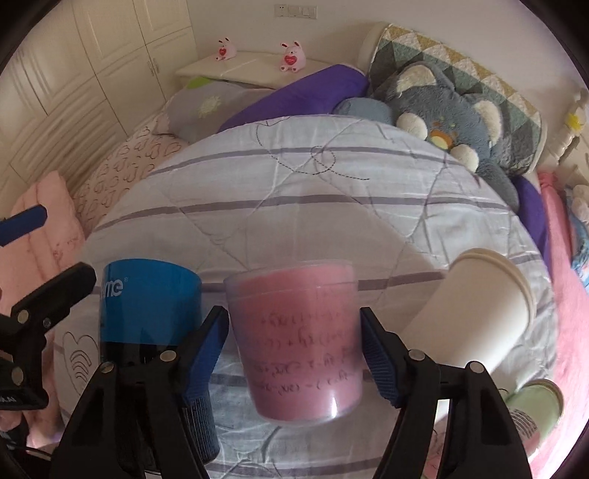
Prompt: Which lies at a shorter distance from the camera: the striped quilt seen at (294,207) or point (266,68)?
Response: the striped quilt seen at (294,207)

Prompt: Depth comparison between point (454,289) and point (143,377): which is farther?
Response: point (454,289)

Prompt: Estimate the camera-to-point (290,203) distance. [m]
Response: roughly 0.176 metres

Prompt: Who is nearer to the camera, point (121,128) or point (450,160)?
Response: point (450,160)

